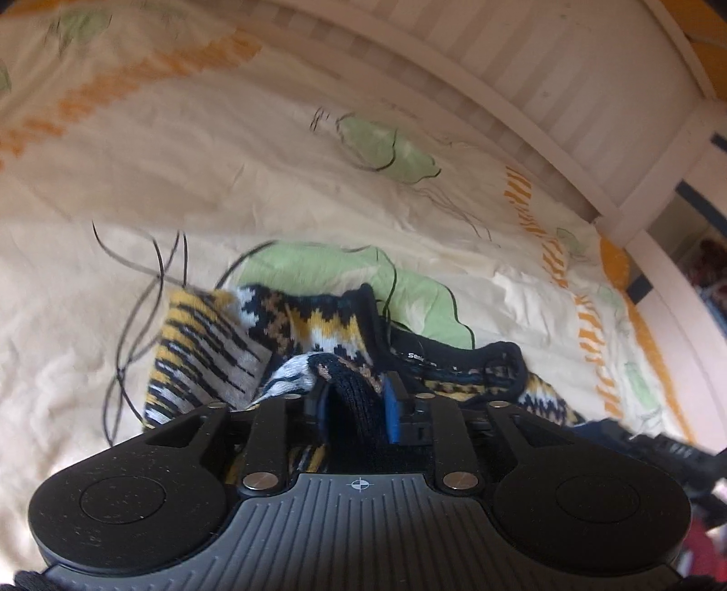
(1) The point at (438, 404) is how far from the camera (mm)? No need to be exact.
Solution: about 92 mm
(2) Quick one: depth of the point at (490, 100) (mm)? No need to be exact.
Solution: about 800 mm
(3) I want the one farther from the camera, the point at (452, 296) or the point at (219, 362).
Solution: the point at (452, 296)
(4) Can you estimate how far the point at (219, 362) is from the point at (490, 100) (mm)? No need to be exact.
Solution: about 998 mm
